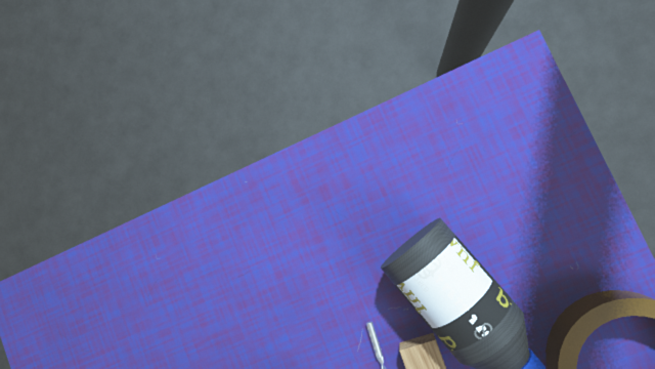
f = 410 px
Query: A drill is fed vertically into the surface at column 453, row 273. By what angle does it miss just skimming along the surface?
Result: 69 degrees.
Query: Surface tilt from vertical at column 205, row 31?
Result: 90 degrees.
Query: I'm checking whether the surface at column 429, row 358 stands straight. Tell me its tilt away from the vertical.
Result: 90 degrees.
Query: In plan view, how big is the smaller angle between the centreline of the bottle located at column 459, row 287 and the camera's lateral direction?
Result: 50 degrees.
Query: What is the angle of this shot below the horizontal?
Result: 80 degrees.
